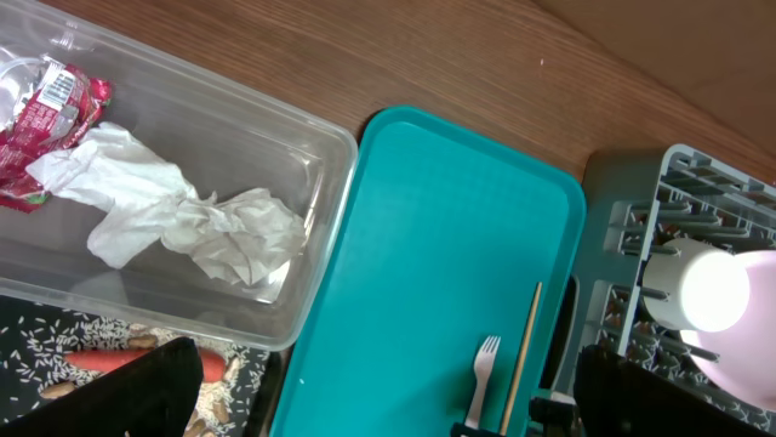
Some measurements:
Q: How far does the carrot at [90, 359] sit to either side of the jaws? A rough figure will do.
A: Left: 0.27 m
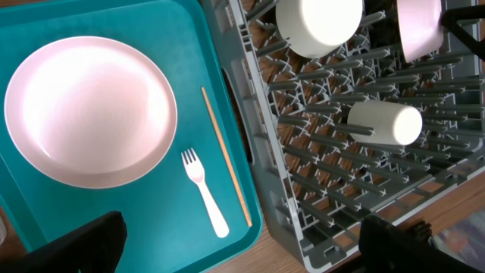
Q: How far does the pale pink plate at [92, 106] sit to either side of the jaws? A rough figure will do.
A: Left: 0.19 m
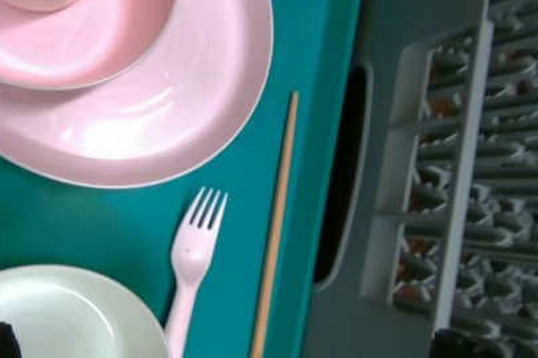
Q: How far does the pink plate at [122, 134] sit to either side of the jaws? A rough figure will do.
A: Left: 0.05 m
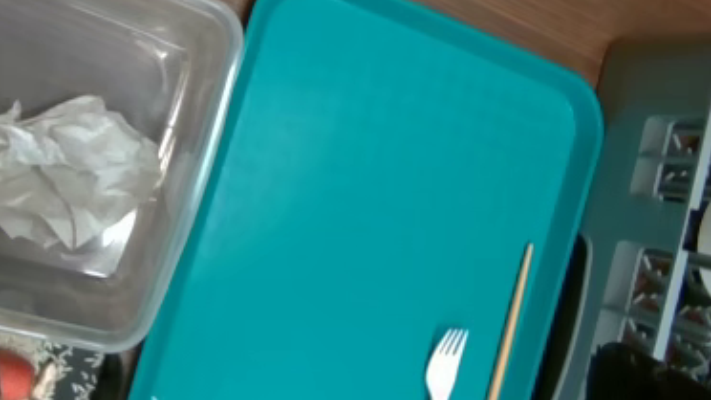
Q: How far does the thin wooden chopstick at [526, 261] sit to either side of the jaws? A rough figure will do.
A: Right: 0.19 m
